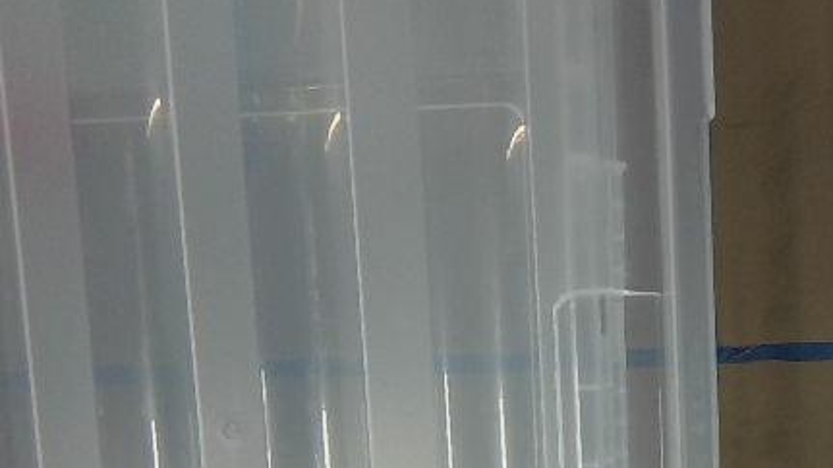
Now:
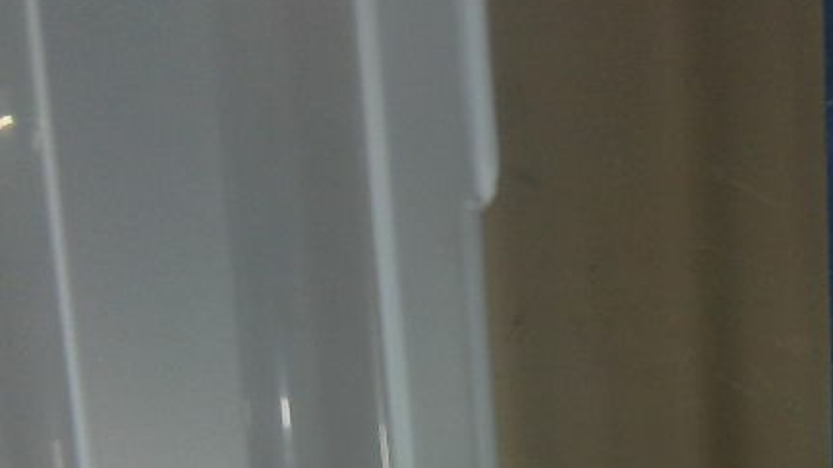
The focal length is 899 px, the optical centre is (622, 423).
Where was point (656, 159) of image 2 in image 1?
out of view
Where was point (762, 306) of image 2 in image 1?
out of view
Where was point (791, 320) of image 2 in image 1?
out of view
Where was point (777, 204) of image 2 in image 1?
out of view
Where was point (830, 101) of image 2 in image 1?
out of view
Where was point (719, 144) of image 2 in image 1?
out of view
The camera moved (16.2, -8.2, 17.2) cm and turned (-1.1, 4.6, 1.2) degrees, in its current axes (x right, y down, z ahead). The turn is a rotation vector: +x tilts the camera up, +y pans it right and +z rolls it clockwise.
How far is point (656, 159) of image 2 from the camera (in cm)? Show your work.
Match in image 1: out of view, so can't triangulate
Depth by eye ≈ 30.5 cm
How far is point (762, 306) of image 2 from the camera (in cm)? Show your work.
Match in image 1: out of view, so can't triangulate
Depth by eye ≈ 31.2 cm
